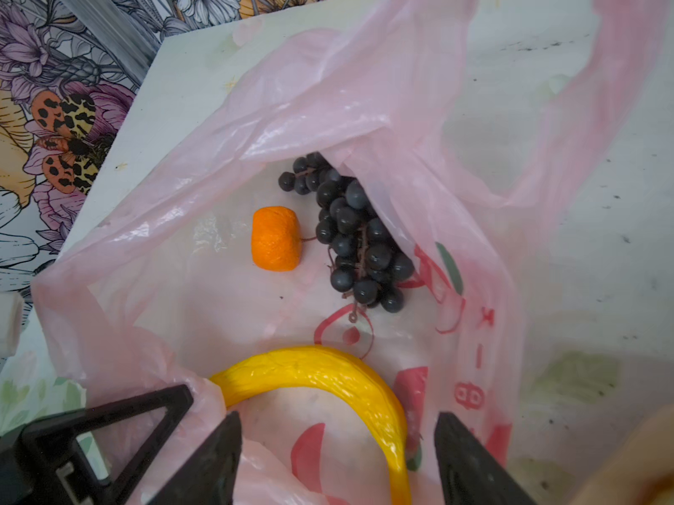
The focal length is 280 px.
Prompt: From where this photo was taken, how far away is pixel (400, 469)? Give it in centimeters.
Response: Roughly 17.1 cm

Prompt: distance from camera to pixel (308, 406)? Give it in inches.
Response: Roughly 8.7 in

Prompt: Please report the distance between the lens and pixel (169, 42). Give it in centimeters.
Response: Roughly 50.3 cm

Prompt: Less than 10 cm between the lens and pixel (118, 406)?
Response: Nope

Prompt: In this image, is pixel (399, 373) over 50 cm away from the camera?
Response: Nope

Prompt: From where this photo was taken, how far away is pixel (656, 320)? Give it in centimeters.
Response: Roughly 17.2 cm

